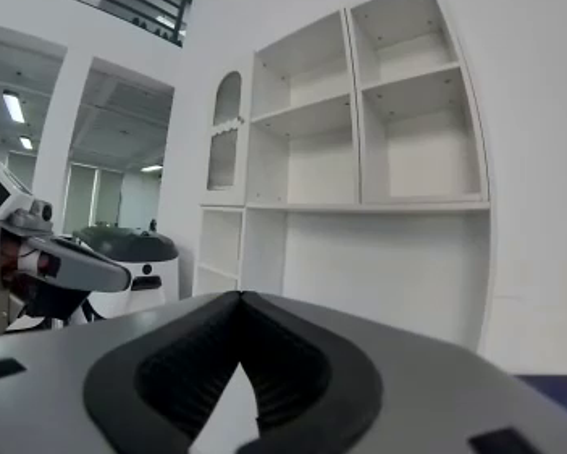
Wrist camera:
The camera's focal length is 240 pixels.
How far does the camera sit from point x=205, y=230 in centimetres? Round it.
104 cm.

How far does the camera sit from point x=327, y=5 in centimetres? Round it.
87 cm.

How far does the camera sit from point x=304, y=60 in centimetres? Round it.
89 cm.

How far does the camera sit from point x=134, y=159 in centimetres? Round it.
497 cm.

How far does the camera sit from point x=306, y=168 in centimetres? Round it.
98 cm.

How far does the camera sit from point x=186, y=25 in centimetres? Round it.
192 cm.

Estimate the distance from the camera to point x=189, y=97. (Unit: centimetres) Round it.
162 cm.

